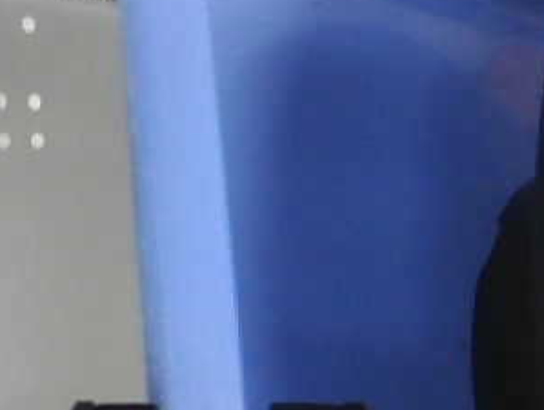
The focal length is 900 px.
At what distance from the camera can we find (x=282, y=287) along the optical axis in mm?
197

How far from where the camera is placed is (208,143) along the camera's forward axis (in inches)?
4.72

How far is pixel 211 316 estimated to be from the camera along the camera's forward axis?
11.1 centimetres

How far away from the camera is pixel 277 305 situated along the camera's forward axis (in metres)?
0.20

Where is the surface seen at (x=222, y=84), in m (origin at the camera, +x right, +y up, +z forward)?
(-0.011, 0.025, 0.191)

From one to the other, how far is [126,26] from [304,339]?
0.09 metres

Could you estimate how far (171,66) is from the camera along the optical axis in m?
0.12

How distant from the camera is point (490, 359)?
0.722ft

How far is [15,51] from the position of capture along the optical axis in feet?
4.76

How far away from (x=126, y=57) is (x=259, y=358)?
8.7cm

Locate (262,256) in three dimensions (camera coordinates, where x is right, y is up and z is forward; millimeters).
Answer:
(-2, -11, 195)

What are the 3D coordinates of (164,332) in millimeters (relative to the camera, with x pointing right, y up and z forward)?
(-13, -15, 108)

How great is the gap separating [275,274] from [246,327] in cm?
1.5

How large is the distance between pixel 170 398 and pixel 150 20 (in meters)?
0.05

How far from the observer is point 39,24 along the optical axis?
1734mm

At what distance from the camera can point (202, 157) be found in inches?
4.68
